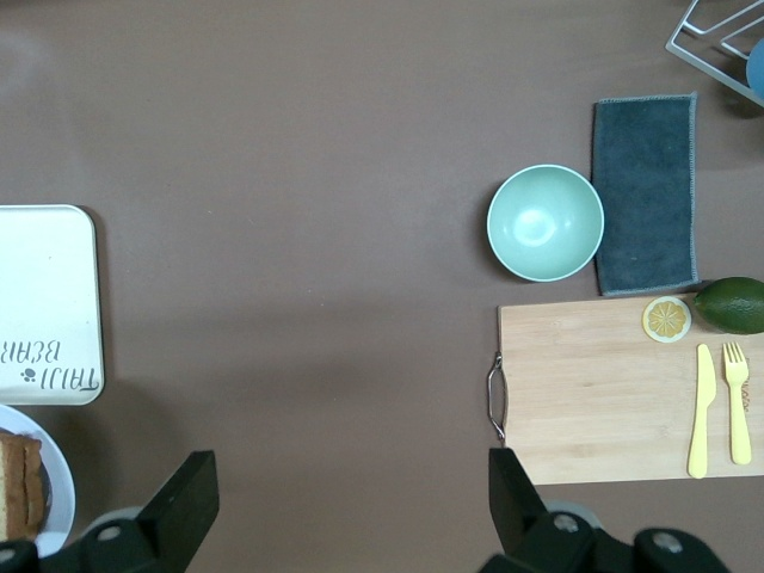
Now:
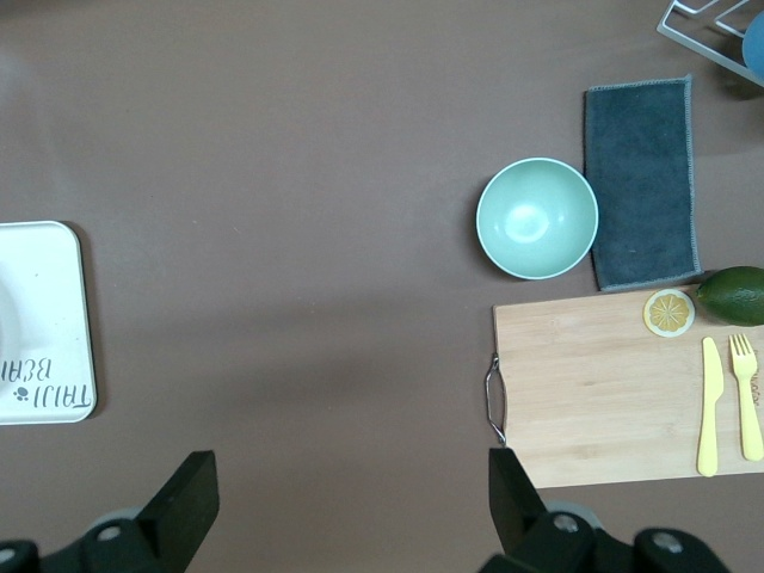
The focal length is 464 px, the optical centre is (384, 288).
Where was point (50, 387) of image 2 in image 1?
[58, 369]
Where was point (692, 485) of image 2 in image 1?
[683, 486]
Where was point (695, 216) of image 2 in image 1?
[695, 228]
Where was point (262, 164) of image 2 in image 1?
[279, 158]
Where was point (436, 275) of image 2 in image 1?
[444, 273]
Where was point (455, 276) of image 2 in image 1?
[463, 275]
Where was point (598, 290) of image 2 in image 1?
[600, 295]
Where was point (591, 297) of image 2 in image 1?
[593, 301]
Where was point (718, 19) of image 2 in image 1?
[723, 41]
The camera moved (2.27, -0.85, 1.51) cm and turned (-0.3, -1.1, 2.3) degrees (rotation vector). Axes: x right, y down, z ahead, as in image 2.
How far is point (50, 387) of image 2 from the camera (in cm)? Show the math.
Match in image 1: (58, 369)
Lens distortion: small
With the camera's turn undone = (58, 369) rotated by (0.3, 1.1, -2.3) degrees = (75, 378)
Parallax in x = 75 - 50 = 25 px
Pixels from centre = 75 - 384 = -309 px
Depth = (focal length · move right - pixels from centre · move ahead) / parallax = (464 · 2.27 - (-309) · 1.51) / 25 = (1053.28 - (-466.59)) / 25 = 1519.87 / 25 = 60.8 cm
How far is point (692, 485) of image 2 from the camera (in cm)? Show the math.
Match in image 1: (683, 486)
Lens distortion: small
With the camera's turn undone = (683, 486) rotated by (0.3, 1.1, -2.3) degrees = (703, 473)
Parallax in y = 473 - 485 = -12 px
Pixels from centre = 473 - 288 = 185 px
Depth = (focal length · move down - pixels from centre · move ahead) / parallax = (464 · (-0.85) - 185 · 1.51) / (-12) = (-394.4 - 279.35) / (-12) = -673.75 / (-12) = 56.1 cm
